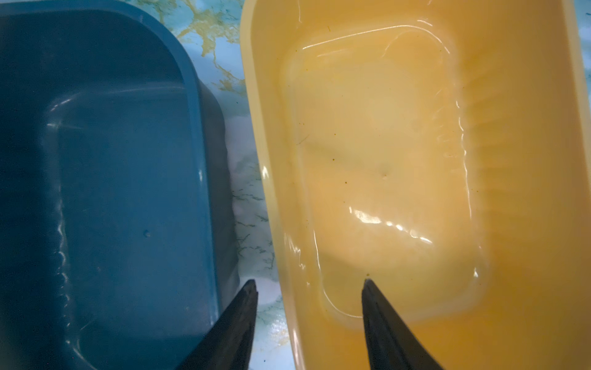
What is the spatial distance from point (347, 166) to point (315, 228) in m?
0.053

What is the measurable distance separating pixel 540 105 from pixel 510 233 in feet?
0.266

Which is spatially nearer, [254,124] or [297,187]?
[254,124]

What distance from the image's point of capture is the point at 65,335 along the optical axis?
16.6 cm

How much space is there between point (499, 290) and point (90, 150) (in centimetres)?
32.8

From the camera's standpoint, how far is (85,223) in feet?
0.539

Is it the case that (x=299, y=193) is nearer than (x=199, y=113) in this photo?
No

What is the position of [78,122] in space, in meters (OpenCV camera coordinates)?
(-0.180, -0.035, 0.162)

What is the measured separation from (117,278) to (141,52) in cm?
16.1

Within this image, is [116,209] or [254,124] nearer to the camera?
[254,124]

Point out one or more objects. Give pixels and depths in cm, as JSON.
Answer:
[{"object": "orange-yellow tub", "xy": [383, 128], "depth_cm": 16.4}]

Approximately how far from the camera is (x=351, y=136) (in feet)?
0.541

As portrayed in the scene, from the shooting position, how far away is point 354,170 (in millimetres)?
166

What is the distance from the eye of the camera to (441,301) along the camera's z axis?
167 mm

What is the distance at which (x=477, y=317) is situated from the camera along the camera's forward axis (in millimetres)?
156

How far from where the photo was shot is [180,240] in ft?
0.542

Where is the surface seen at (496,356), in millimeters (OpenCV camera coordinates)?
(121, 112, 133)

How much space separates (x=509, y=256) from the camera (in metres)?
0.147
